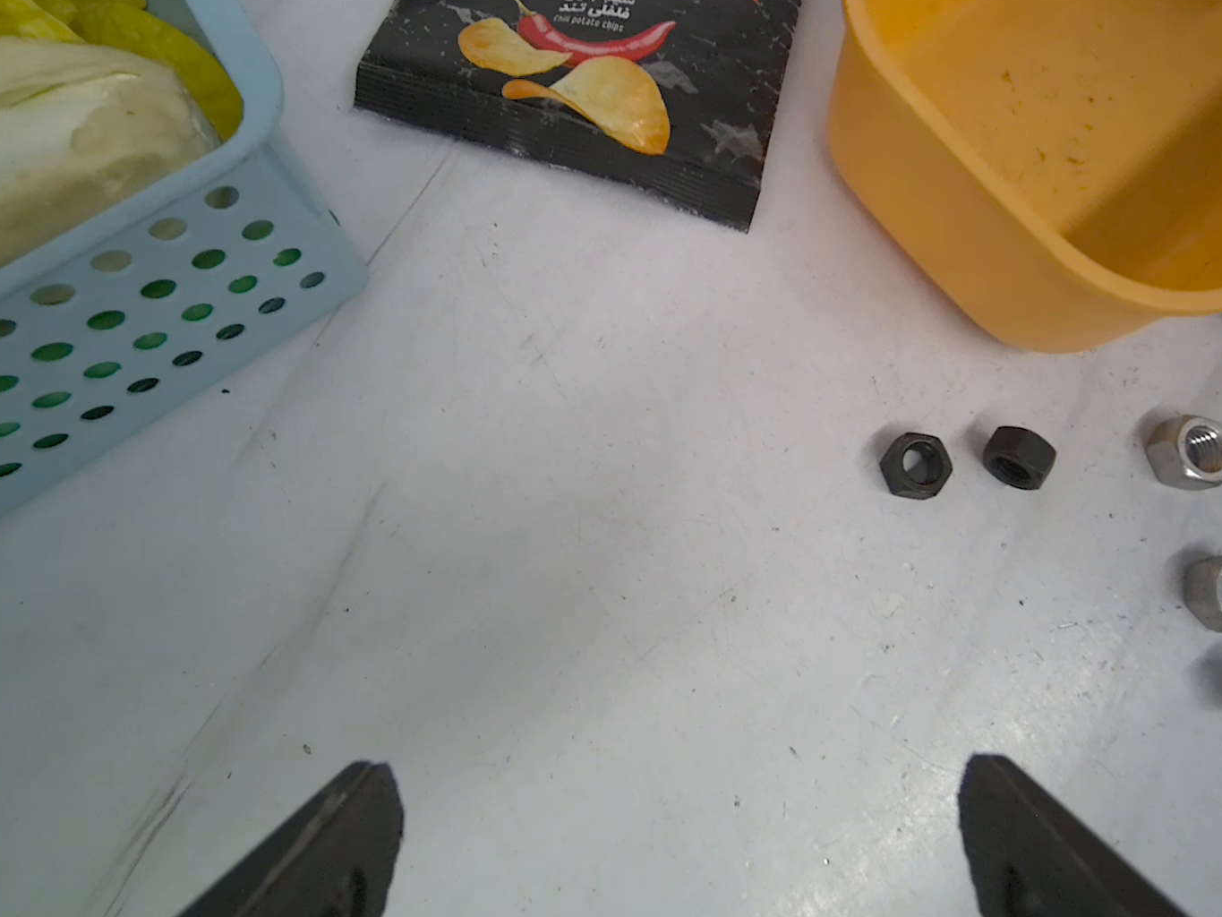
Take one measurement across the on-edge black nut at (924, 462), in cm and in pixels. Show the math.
Physical size: about 2.4 cm
Edges: (885, 480), (946, 453)
Apparent size = sqrt((946 - 885)^2 + (480 - 453)^2) = 67 px
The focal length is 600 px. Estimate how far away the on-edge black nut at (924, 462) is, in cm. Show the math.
Depth = focal length * physical size / apparent size = 600 * 2.4 / 67 = 21.5 cm
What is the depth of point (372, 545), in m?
0.206
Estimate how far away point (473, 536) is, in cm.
20.9
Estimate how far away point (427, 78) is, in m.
0.230
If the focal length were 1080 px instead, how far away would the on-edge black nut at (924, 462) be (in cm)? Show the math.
Depth = focal length * physical size / apparent size = 1080 * 2.4 / 67 = 38.7 cm
